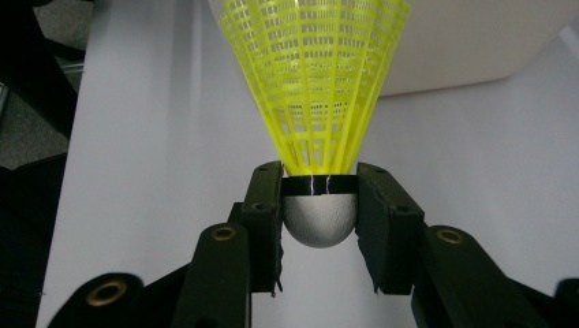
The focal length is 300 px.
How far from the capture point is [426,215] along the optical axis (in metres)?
0.218

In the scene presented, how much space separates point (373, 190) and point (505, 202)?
0.638 ft

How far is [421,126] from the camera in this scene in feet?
0.811

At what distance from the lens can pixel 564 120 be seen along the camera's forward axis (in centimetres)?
24.0

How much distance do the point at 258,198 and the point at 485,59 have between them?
226 millimetres

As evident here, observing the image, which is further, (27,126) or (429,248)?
(27,126)

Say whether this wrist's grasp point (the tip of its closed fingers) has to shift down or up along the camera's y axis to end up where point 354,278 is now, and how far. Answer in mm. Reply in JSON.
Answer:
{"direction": "down", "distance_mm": 72}

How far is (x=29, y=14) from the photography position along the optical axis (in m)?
0.307

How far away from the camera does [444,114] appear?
0.821 ft

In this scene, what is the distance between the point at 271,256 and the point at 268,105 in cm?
4.2

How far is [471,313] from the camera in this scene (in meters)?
0.047

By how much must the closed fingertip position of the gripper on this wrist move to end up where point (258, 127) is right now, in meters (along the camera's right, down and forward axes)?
(-0.035, -0.038, 0.144)

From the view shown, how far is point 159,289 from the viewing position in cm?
6.2

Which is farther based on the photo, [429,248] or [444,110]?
[444,110]

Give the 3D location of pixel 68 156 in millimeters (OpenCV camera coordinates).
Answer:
(-193, -6, 258)

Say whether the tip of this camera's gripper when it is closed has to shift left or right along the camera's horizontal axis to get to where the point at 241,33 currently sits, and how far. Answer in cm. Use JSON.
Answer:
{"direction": "left", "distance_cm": 2.2}

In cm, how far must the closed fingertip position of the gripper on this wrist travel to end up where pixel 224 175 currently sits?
14.2

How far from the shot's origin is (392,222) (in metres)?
0.070

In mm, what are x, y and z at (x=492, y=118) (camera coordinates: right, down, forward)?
(170, -38, 246)

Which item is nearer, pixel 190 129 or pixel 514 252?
pixel 514 252

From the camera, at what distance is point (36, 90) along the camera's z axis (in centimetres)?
38.2

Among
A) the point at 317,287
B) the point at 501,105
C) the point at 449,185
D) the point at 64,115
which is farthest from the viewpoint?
the point at 64,115

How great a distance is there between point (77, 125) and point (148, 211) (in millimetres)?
117

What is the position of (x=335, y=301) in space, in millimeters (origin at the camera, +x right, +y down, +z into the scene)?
(31, 92, 198)

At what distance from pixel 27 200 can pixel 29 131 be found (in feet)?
3.388

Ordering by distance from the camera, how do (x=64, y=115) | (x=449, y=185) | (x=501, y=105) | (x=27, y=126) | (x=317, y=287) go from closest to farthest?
(x=317, y=287) → (x=449, y=185) → (x=501, y=105) → (x=64, y=115) → (x=27, y=126)

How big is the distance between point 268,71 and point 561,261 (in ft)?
0.793
